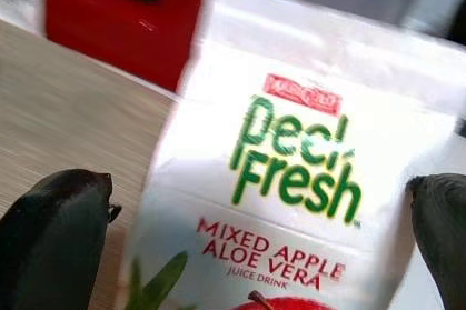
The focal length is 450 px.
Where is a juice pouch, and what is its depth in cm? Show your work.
Location: (264, 265)
Edge pixels: (151, 165), (410, 248)
Span in pixels = √((410 − 151)² + (248 − 165)²) = 272 px
Real span ≈ 6.5 cm
Distance = focal length × real span ÷ span in pixels = 450 × 6.5 ÷ 272 = 10.8 cm
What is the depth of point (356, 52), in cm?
10.6
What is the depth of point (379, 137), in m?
0.104
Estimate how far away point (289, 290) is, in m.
0.107
